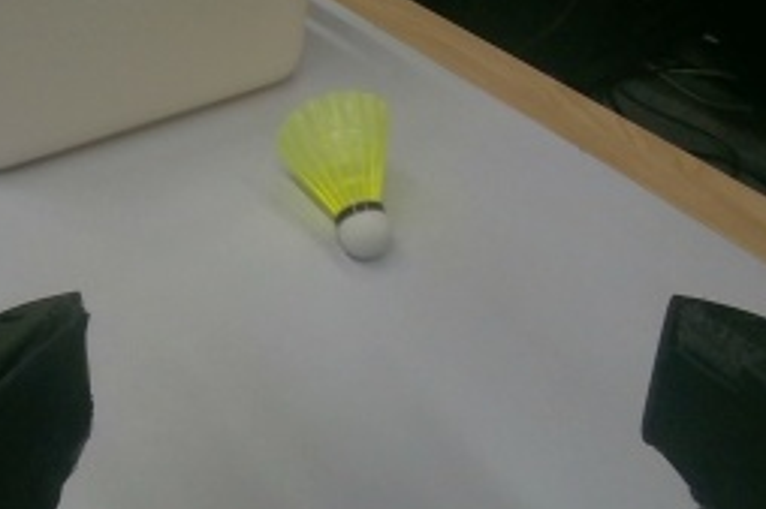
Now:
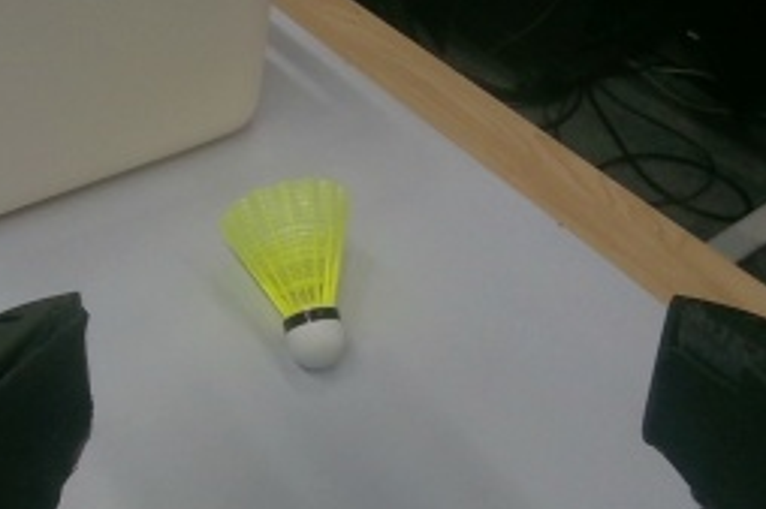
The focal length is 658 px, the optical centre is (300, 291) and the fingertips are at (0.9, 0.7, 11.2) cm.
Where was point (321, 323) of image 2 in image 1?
[368, 214]
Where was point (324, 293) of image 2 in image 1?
[370, 190]
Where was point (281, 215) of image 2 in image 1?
[331, 122]
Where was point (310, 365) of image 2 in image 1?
[358, 254]
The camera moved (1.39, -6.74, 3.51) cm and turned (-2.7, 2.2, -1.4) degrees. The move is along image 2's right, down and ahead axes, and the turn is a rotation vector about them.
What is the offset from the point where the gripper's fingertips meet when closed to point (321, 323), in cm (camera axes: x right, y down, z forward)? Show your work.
Match in image 1: (368, 214)
Lens distortion: small
Without the rotation = (368, 214) rotated by (2.7, -2.2, 1.4) degrees = (345, 184)
Disparity in y = 184 - 323 = -139 px
Pixels from centre = 184 - 291 = -107 px
Depth = (focal length * move down - pixels from centre * move ahead) / disparity = (658 * (-6.74) - (-107) * 3.51) / (-139) = (-4434.92 - (-375.57)) / (-139) = -4059.35 / (-139) = 29.2 cm
Right of the camera = (x - centre x) * depth / focal length = (321 - 300) * 29.2 / 658 = 0.9 cm
Down from the camera = (y - centre y) * depth / focal length = (323 - 291) * 29.2 / 658 = 1.4 cm
Offset = (right, down, depth) - fingertips = (0.9, 1.4, 29.2) - (0.9, 0.7, 11.2) = (0.0, 0.7, 18.0) cm
Is that point where the fingertips would close? no
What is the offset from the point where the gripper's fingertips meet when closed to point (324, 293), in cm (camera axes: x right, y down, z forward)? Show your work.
Match in image 1: (370, 190)
Lens distortion: small
Without the rotation = (370, 190) rotated by (2.7, -2.2, 1.4) degrees = (348, 160)
Disparity in y = 160 - 293 = -133 px
Pixels from centre = 160 - 291 = -131 px
Depth = (focal length * move down - pixels from centre * move ahead) / disparity = (658 * (-6.74) - (-131) * 3.51) / (-133) = (-4434.92 - (-459.81)) / (-133) = -3975.11 / (-133) = 29.9 cm
Right of the camera = (x - centre x) * depth / focal length = (324 - 300) * 29.9 / 658 = 1.1 cm
Down from the camera = (y - centre y) * depth / focal length = (293 - 291) * 29.9 / 658 = 0.1 cm
Offset = (right, down, depth) - fingertips = (1.1, 0.1, 29.9) - (0.9, 0.7, 11.2) = (0.2, -0.6, 18.7) cm
Is that point where the fingertips would close? no
